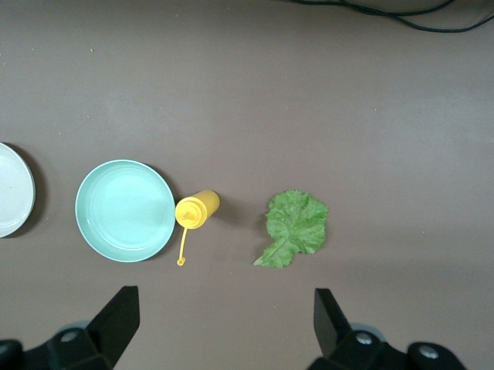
1. fingertips—the leaf distance (millimetres)? Return JSON.
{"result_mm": 404}
